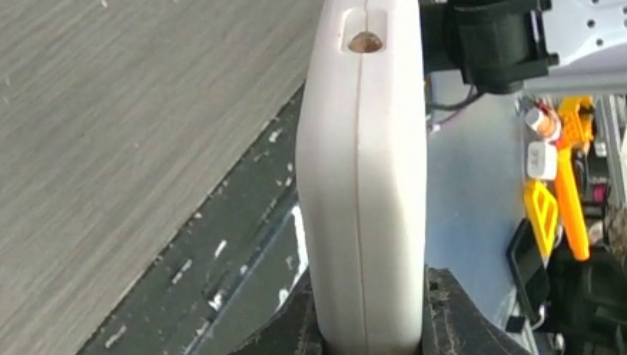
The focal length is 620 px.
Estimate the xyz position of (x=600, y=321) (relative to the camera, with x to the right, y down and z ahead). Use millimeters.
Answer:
(1252, 629, 2545)

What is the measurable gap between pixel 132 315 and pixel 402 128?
322 mm

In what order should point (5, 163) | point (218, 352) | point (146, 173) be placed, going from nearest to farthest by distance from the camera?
1. point (5, 163)
2. point (146, 173)
3. point (218, 352)

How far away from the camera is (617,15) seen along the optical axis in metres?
0.458

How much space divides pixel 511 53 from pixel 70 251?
35.1 centimetres

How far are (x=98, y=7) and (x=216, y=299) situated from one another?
7.48 inches

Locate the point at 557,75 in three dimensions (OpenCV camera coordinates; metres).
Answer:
(0.353, -0.148, 0.858)

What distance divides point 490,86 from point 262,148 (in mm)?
208

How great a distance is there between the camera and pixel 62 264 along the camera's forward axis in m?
0.333

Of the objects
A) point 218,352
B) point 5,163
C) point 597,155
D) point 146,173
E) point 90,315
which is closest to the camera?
point 5,163

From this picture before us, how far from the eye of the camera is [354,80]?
0.263ft

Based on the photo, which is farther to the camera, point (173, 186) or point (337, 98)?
point (173, 186)

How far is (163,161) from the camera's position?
383mm

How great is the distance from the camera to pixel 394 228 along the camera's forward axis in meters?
0.078

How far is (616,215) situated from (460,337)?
243.0cm

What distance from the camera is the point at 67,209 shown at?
335 mm

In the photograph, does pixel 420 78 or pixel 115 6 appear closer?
pixel 420 78

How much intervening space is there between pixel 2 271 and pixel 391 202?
0.283 m

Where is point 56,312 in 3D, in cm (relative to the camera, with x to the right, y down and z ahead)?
(-12.9, 6.9, 33.1)

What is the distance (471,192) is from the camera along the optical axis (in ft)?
2.436

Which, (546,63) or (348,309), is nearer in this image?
(348,309)

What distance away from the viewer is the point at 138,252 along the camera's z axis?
1.211 ft

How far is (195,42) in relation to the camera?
40.1 cm
